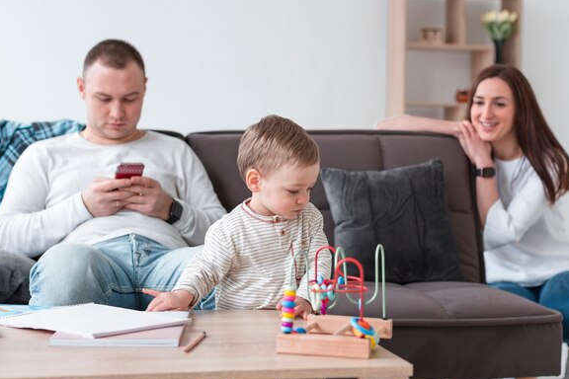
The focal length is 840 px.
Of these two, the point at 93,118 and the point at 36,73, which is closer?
the point at 93,118

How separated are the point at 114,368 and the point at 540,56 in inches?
215

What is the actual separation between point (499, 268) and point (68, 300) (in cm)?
154

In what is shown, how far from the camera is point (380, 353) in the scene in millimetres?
1289

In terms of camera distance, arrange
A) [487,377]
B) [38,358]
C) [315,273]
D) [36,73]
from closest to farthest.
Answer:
[38,358], [315,273], [487,377], [36,73]

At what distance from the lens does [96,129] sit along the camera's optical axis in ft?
8.21

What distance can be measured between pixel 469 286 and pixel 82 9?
349 centimetres

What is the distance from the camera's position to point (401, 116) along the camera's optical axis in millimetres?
3047

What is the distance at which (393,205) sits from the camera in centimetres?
261

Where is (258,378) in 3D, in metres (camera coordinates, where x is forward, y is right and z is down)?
(1.16, -0.04, 0.26)

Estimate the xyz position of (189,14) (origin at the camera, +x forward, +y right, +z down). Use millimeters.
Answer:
(5335, -604, -1111)

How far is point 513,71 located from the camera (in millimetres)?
2868

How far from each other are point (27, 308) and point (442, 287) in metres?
1.28

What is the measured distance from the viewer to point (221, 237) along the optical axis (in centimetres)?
172

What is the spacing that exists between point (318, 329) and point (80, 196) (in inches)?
44.8

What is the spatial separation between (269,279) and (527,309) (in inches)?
34.8

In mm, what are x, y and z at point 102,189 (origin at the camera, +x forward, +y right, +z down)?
(2276, -492, -1)

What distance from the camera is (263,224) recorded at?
1.73 m

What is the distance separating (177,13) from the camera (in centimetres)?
530

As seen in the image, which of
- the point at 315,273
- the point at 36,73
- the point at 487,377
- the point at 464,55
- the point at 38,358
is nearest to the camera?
the point at 38,358

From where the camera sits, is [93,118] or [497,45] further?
[497,45]

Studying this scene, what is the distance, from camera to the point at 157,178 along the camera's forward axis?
2482mm

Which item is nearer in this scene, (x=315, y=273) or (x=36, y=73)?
(x=315, y=273)
